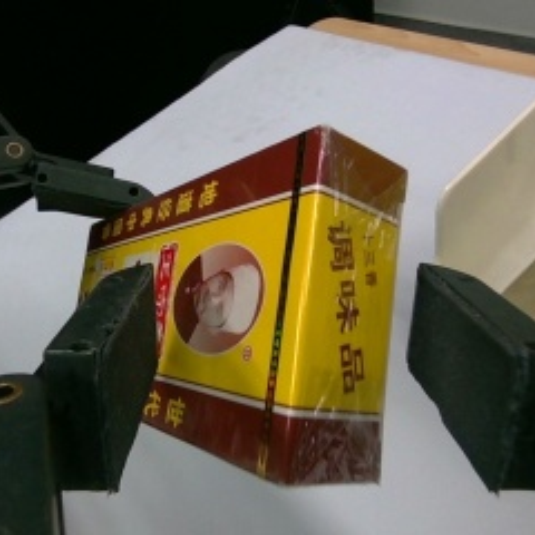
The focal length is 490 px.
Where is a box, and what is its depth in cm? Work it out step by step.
Pixel: (266, 239)
Opposite edges: (223, 459), (250, 157)
Span in the image = √((250 - 223)² + (459 - 157)²) = 303 px
True span ≈ 6.0 cm
Distance = focal length · true span / span in the image = 490 · 6.0 / 303 = 9.7 cm
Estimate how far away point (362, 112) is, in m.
0.42
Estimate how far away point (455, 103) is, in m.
0.39
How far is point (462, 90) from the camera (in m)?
0.40
